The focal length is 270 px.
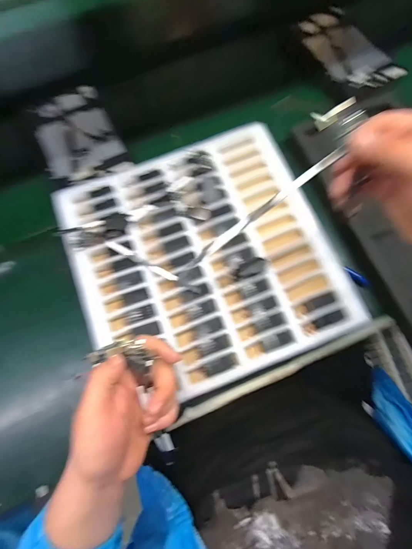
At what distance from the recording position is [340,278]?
366mm

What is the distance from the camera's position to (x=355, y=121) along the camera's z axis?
213mm

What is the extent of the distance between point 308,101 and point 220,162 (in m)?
0.315

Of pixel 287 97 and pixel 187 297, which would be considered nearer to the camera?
pixel 187 297

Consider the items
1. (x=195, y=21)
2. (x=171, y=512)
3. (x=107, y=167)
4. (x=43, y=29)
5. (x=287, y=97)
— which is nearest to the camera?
(x=171, y=512)

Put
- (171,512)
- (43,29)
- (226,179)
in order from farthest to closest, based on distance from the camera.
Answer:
(43,29) > (226,179) > (171,512)

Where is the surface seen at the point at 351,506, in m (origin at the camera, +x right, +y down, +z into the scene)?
(0.129, 0.205, 0.242)

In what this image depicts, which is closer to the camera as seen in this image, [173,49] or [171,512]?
[171,512]

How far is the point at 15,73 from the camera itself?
873 millimetres

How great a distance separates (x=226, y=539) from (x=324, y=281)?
30.7 centimetres

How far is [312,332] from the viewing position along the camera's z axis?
35.8 centimetres

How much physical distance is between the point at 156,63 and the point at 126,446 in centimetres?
122.6

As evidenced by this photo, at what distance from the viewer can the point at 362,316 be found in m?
0.348

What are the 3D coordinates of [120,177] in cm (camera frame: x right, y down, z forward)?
(-13.3, -15.1, 42.5)

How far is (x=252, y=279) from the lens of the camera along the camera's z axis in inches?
14.56

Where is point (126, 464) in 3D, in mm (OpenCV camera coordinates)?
(-73, 176, 254)

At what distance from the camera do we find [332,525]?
0.232 m

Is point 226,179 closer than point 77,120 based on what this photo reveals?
Yes

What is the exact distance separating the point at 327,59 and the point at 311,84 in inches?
3.30

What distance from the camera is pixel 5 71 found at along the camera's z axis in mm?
856

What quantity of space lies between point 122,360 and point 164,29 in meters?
1.180

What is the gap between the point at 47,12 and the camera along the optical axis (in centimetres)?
83.2

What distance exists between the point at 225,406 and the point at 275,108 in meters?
0.612
